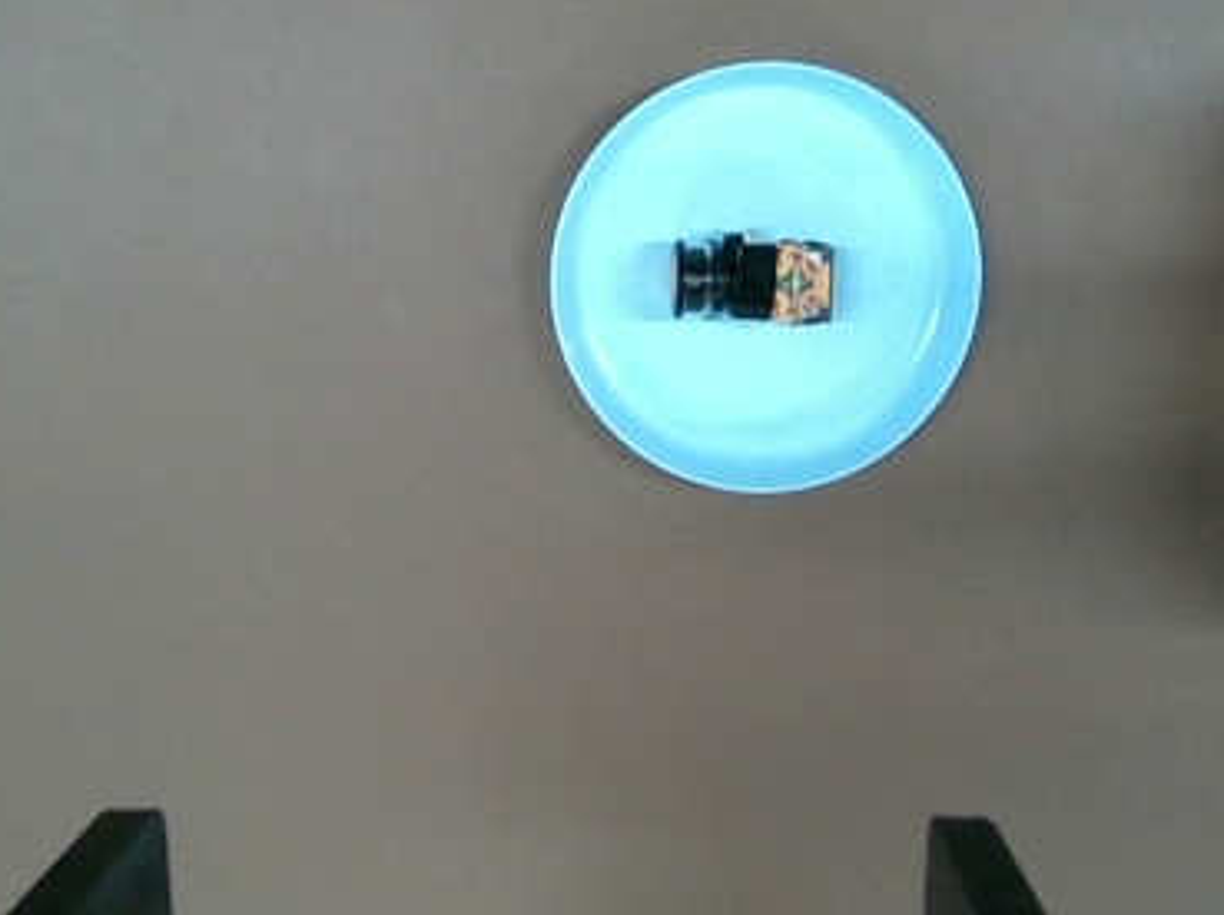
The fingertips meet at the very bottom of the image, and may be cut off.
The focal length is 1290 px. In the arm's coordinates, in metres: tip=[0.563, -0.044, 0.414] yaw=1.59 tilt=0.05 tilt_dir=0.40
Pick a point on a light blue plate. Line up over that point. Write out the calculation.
Light blue plate: at (754, 147)
Going straight down, the gripper lands at: (587, 414)
Offset right in the picture ≈ 0.075 m
Offset up in the picture ≈ 0.117 m
Picture right, in the arm's axes = (cos(yaw), sin(yaw)) = (cos(1.59), sin(1.59)) = (-0.019, 1.000)
Picture up, in the arm's axes = (-sin(yaw), cos(yaw)) = (-1.000, -0.019)
Move = offset right × picture right + offset up × picture up = 0.075 × (-0.019, 1.000) + 0.117 × (-1.000, -0.019) = (-0.118, 0.073) m
New position = tip + move = (0.563, -0.044) + (-0.118, 0.073) = (0.445, 0.029) m
Distance to move = √((-0.118)² + 0.073²) = 0.139 m
Lined up before the move (within 0.02 m)? 0.139 ≥ 0.02, so no
